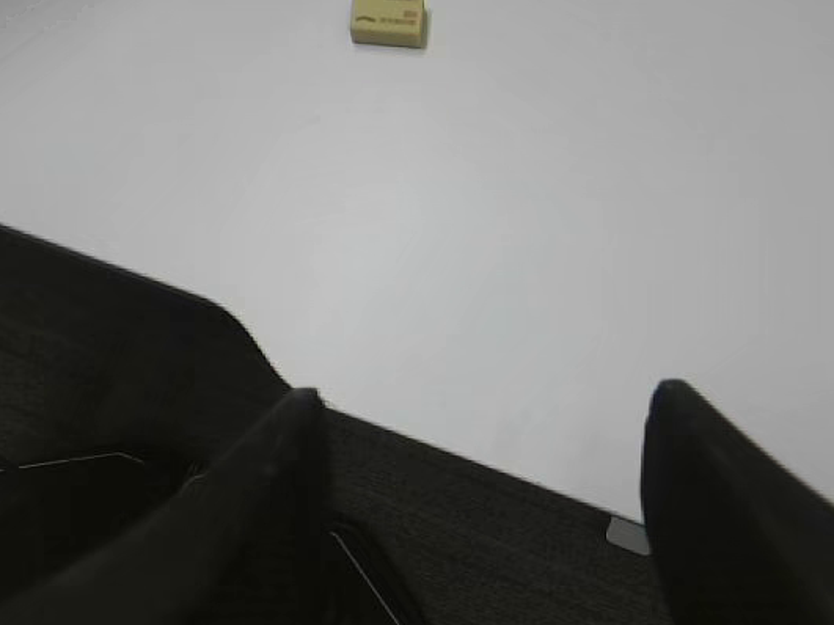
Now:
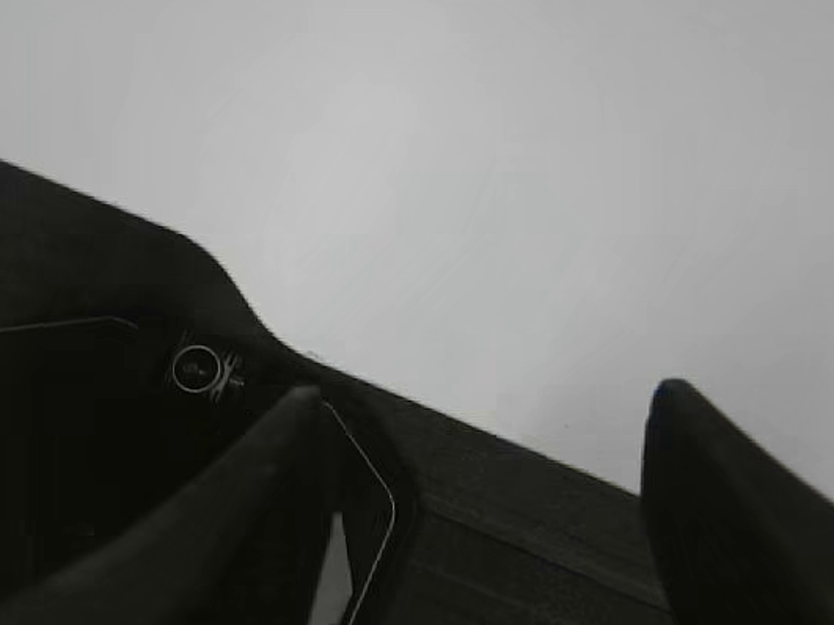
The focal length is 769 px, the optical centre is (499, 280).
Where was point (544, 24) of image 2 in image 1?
[523, 108]
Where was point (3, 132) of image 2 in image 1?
[52, 215]
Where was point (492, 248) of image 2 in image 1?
[487, 297]
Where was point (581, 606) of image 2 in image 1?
out of view
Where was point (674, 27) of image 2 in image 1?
[635, 107]
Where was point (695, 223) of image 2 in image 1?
[667, 268]
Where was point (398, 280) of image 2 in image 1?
[402, 328]
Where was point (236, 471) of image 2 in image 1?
on the gripper
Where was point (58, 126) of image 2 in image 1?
[101, 208]
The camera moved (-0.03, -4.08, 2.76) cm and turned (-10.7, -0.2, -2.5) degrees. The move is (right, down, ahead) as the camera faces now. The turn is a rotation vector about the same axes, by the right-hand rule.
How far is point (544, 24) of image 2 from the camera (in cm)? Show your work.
In image 1: (523, 108)
Lens distortion: small
With the camera's turn undone = (523, 108) rotated by (10.7, 0.2, 2.5) degrees = (538, -50)
Shift in y = -50 - 24 = -74 px
Pixels from centre = -50 - 280 = -330 px
Depth = (focal length * move down - pixels from centre * move ahead) / shift = (769 * (-4.08) - (-330) * 2.76) / (-74) = (-3137.52 - (-910.8)) / (-74) = -2226.72 / (-74) = 30.1 cm
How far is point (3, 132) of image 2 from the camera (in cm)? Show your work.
In image 1: (52, 215)
Lens distortion: small
With the camera's turn undone = (52, 215) rotated by (10.7, 0.2, 2.5) degrees = (46, 46)
Shift in y = 46 - 132 = -86 px
Pixels from centre = 46 - 280 = -234 px
Depth = (focal length * move down - pixels from centre * move ahead) / shift = (769 * (-4.08) - (-234) * 2.76) / (-86) = (-3137.52 - (-645.84)) / (-86) = -2491.68 / (-86) = 29.0 cm
